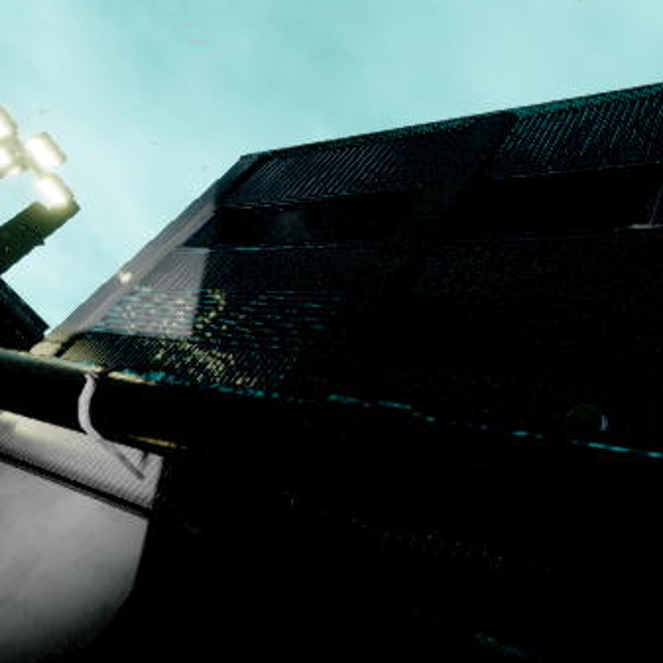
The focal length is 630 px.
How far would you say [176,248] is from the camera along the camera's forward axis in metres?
16.2

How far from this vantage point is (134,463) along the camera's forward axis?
34.0 feet

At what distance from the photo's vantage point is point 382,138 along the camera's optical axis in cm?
1523

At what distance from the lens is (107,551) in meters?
9.20

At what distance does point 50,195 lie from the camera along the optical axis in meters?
14.9

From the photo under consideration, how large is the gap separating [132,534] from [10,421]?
5.55 metres

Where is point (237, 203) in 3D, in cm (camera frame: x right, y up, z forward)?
(-242, 349, 1668)

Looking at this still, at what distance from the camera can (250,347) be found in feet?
36.7

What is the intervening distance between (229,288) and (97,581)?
19.8ft

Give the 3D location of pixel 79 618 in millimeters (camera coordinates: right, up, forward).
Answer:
(-2973, -3370, 8560)

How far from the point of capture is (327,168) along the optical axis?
51.4 ft

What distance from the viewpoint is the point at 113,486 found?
10195mm

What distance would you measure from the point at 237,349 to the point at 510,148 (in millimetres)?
6559

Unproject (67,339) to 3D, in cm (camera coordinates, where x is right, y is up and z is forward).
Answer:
(-564, -1, 1464)

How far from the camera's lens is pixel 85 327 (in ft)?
48.8

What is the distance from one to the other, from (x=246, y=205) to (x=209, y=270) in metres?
2.72
